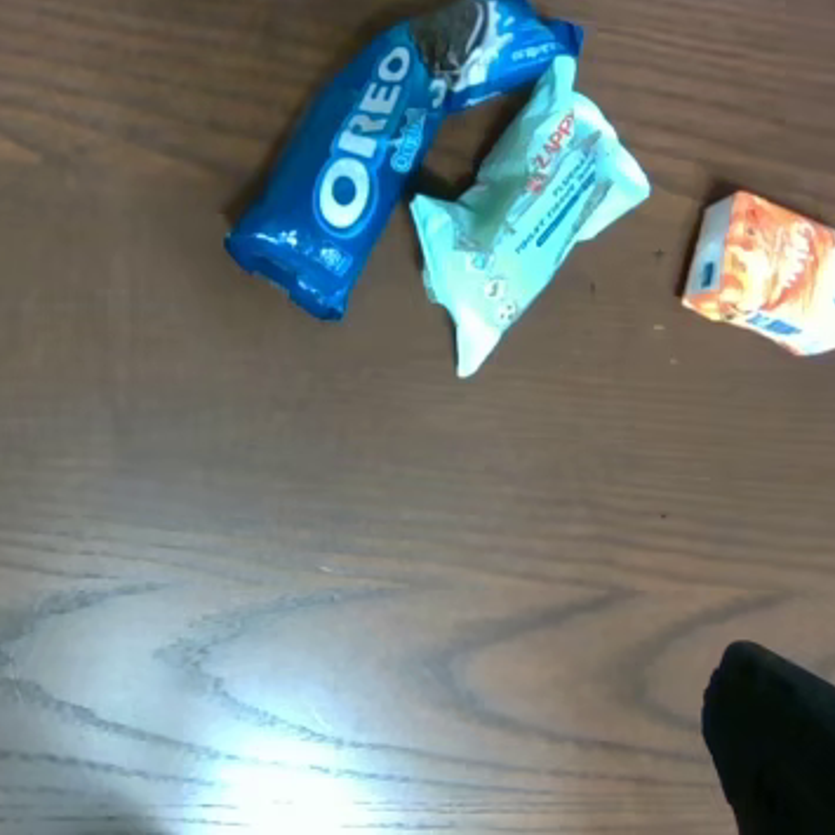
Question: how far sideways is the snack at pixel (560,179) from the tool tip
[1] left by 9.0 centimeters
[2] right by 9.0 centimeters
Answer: [2] right by 9.0 centimeters

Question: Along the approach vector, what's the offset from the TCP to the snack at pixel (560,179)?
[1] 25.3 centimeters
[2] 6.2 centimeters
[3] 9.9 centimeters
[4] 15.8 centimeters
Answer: [1] 25.3 centimeters

